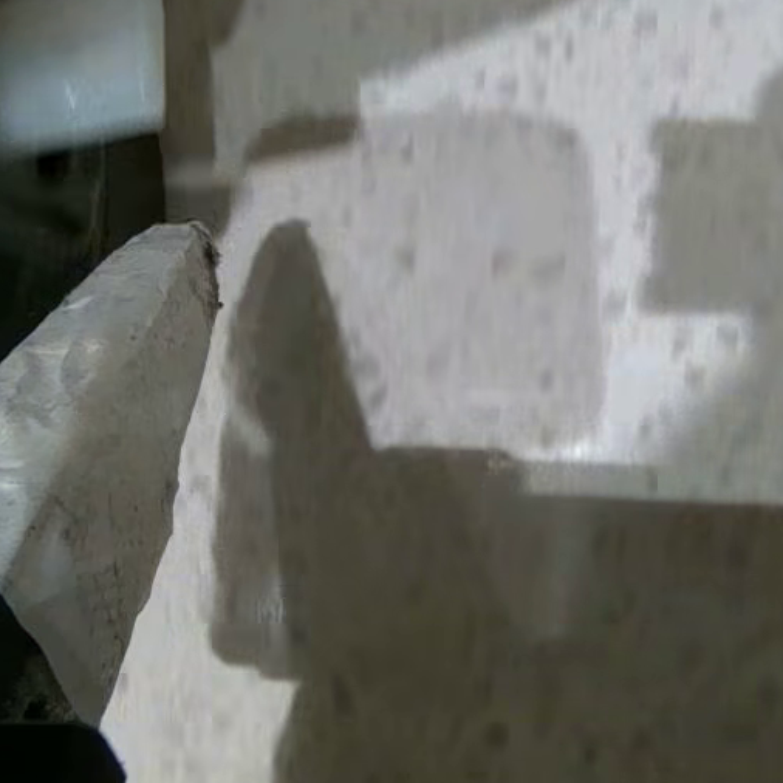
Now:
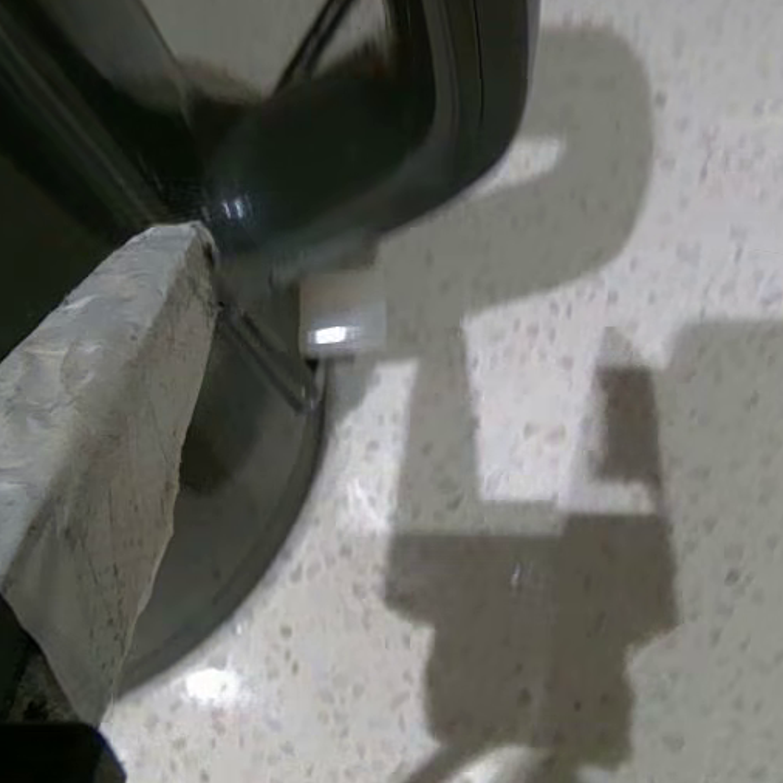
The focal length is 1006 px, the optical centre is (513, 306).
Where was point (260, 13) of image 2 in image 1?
out of view
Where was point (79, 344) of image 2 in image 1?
on the gripper
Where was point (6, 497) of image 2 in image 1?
on the gripper
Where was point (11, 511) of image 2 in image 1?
on the gripper
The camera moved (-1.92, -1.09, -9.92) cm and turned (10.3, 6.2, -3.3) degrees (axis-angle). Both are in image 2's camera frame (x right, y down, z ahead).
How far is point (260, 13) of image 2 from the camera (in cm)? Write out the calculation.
Same point in image 1: out of view, so can't triangulate
Depth by eye ~ 28.3 cm
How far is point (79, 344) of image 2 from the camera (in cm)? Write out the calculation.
Same point in image 1: it moves with the camera, so can't triangulate
Depth by eye ~ 9.7 cm
